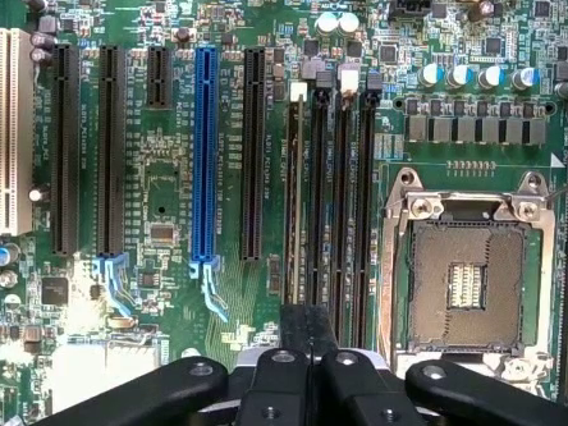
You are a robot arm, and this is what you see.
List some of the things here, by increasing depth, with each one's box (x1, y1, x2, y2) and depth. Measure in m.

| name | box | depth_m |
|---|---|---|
| black PCIe slot | [306, 81, 330, 304] | 0.206 |
| blue PCIe slot | [189, 46, 228, 321] | 0.207 |
| black PCIe slot | [352, 88, 380, 348] | 0.207 |
| black PCIe slot | [96, 46, 127, 257] | 0.208 |
| black PCIe slot | [50, 43, 81, 256] | 0.208 |
| black PCIe slot | [241, 47, 266, 261] | 0.209 |
| silver capacitor | [512, 68, 539, 91] | 0.209 |
| black PCIe slot | [147, 46, 173, 109] | 0.210 |
| black PCIe slot | [329, 93, 353, 340] | 0.211 |
| black PCIe slot | [284, 99, 304, 304] | 0.216 |

